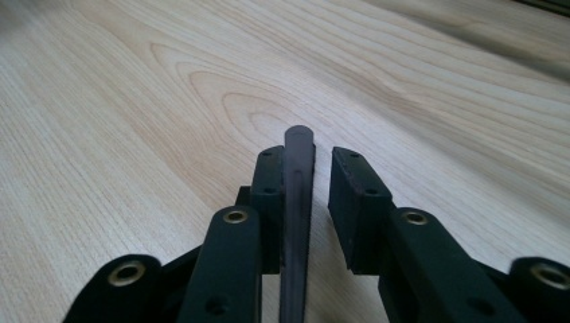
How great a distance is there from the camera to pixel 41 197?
134 mm

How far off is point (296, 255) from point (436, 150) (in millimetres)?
75

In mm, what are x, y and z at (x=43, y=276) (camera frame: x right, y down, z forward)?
(-94, 45, 113)

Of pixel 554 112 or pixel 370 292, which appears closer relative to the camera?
pixel 370 292

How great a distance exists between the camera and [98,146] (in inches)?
5.77

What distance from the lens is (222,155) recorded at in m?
0.134

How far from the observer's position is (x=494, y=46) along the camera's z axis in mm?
153

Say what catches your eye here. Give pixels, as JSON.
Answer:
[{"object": "thin dark stick", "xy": [297, 222]}]

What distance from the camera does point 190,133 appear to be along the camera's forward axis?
14.4 cm

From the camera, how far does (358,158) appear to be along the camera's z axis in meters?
0.091

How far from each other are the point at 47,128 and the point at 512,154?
0.227m

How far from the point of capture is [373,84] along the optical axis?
0.148 metres

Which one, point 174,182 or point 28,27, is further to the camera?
point 28,27

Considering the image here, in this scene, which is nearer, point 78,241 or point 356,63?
point 78,241

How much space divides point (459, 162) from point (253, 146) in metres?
0.088

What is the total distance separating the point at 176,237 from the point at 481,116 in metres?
0.141

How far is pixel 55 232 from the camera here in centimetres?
12.3

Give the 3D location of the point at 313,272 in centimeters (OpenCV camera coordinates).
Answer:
(1.0, 3.8, 9.9)
